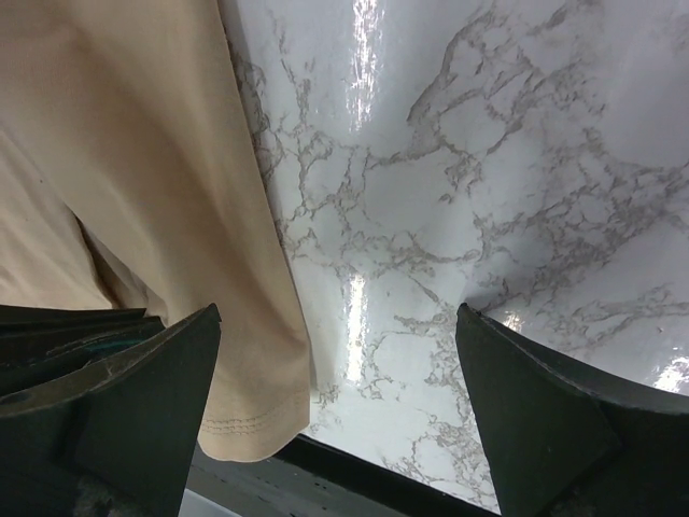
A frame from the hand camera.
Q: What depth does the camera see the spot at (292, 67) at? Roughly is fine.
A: Approx. 13 centimetres
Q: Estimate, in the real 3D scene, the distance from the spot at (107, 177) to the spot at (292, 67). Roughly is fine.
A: Approx. 8 centimetres
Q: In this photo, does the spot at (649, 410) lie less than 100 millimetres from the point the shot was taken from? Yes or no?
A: Yes
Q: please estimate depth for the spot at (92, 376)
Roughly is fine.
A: Approx. 9 centimetres
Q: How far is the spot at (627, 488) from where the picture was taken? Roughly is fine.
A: Approx. 6 centimetres
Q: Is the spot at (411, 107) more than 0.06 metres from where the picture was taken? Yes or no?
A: Yes
